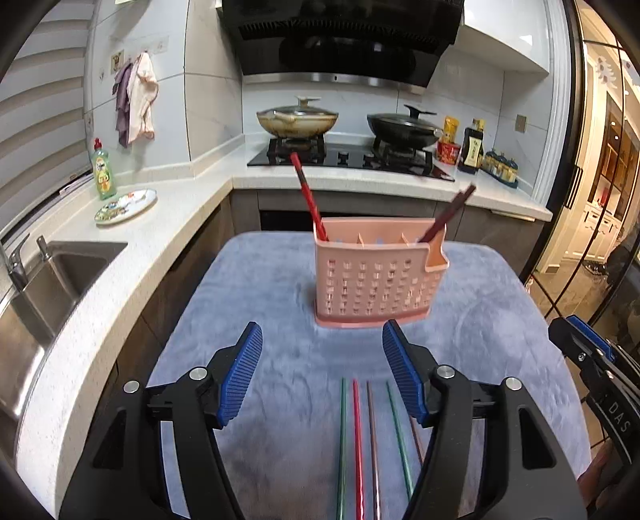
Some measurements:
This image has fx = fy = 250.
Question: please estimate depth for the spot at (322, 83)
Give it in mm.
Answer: 985 mm

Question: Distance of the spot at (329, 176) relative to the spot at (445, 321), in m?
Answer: 0.532 m

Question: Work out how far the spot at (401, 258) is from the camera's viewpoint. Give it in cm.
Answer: 28.3 cm

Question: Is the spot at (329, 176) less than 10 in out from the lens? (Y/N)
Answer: N

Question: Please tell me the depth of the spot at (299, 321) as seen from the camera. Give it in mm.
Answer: 362 mm

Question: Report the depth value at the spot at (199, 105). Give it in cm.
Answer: 63.9 cm

